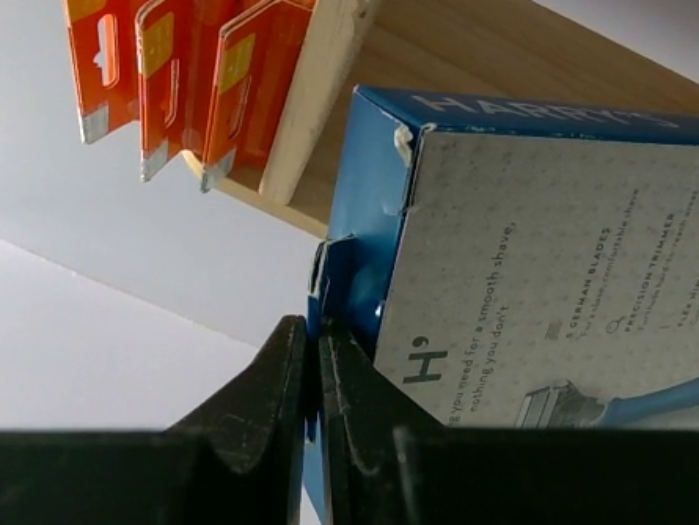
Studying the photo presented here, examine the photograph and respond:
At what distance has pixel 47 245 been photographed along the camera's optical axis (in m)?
0.895

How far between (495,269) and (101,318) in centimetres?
88.7

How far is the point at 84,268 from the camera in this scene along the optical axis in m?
0.921

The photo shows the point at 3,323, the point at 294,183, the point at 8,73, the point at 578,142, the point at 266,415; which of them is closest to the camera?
the point at 266,415

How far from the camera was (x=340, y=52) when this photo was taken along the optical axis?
183 millimetres

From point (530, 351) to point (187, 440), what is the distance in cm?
13.0

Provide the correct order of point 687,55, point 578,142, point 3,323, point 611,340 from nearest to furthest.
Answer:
1. point 578,142
2. point 611,340
3. point 687,55
4. point 3,323

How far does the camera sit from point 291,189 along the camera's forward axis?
25.8cm

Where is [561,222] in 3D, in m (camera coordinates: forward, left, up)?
(0.140, -0.047, 0.009)

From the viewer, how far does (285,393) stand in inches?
3.76

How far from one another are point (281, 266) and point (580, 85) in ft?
1.537

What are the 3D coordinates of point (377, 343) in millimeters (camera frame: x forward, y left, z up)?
(135, -6, -17)

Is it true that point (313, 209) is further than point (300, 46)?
Yes

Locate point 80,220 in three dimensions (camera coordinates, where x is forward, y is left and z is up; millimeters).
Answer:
(802, 358, 55)

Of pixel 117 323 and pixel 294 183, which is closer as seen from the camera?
pixel 294 183

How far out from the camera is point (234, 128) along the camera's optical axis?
233mm

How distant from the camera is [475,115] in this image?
0.125m

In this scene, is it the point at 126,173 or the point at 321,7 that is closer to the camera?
the point at 321,7

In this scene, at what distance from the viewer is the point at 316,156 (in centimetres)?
28.1

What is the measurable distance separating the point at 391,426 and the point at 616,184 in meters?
0.088

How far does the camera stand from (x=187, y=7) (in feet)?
0.612

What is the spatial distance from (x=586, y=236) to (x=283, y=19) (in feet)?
0.372

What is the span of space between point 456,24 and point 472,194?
0.809 ft
